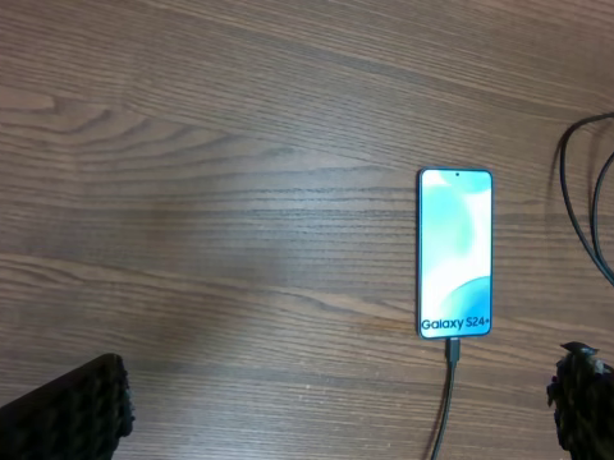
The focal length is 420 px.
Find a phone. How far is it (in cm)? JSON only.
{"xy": [454, 191], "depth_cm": 38.7}
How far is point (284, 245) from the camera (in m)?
0.359
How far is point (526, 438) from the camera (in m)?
0.420
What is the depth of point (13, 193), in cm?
31.0
